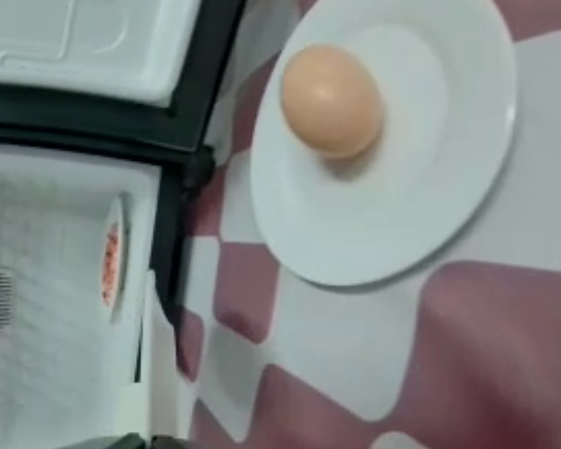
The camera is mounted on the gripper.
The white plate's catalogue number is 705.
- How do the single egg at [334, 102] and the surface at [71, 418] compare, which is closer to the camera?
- the single egg at [334, 102]
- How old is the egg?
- I can't tell the egg's age from a photo.
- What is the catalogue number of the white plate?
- The white plate's catalogue number is 705.
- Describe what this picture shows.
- A brown egg sits on a white plate on a red and white checkered surface, beside a black-edged white container holding a small white dish with reddish bits in it.
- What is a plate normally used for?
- A plate is normally used for holding or serving food.
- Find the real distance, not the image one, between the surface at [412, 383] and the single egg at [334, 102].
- 11.1 cm
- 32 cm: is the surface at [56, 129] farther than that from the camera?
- nope
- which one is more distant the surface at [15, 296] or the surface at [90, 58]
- the surface at [15, 296]
